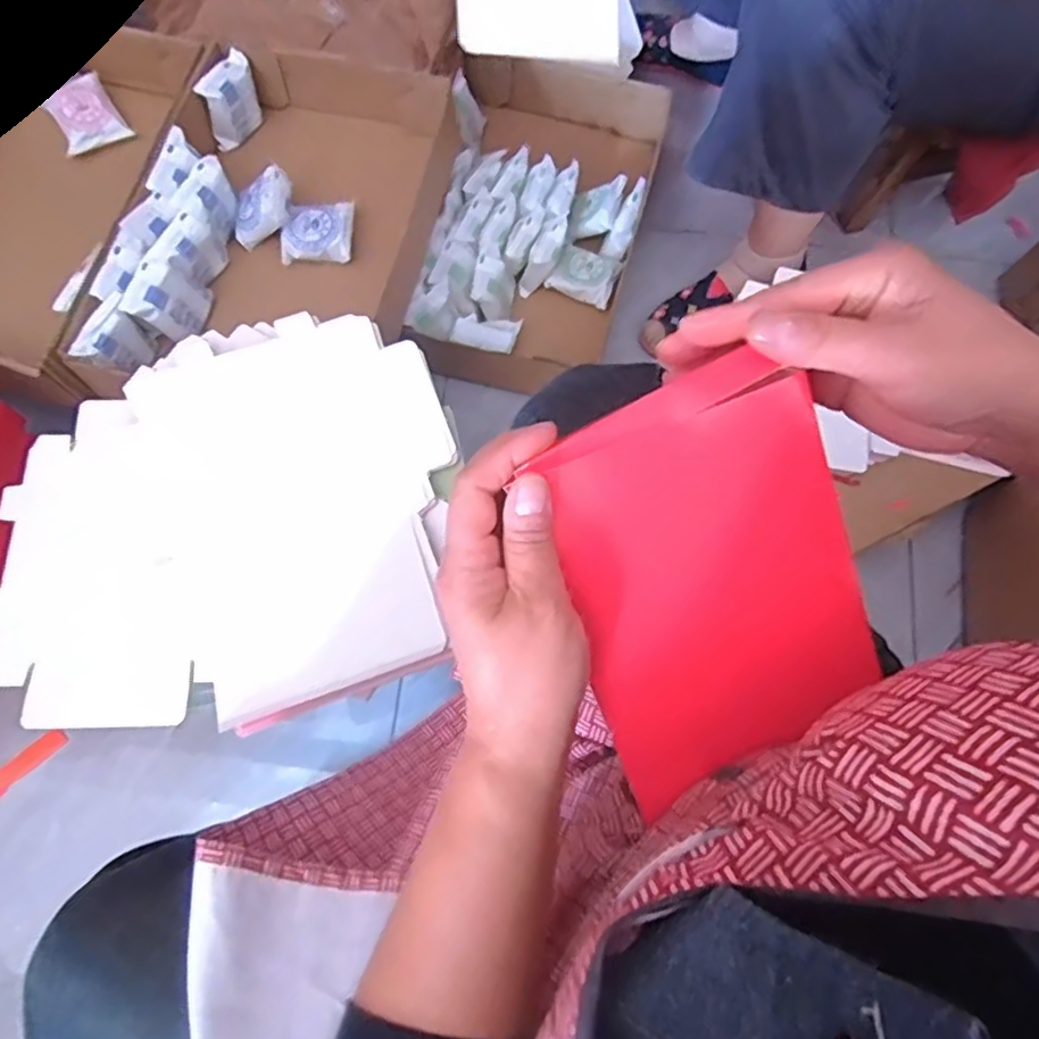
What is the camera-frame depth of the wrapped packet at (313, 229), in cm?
81.2
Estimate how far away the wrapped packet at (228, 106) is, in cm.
84.5
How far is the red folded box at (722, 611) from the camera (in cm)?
30.6
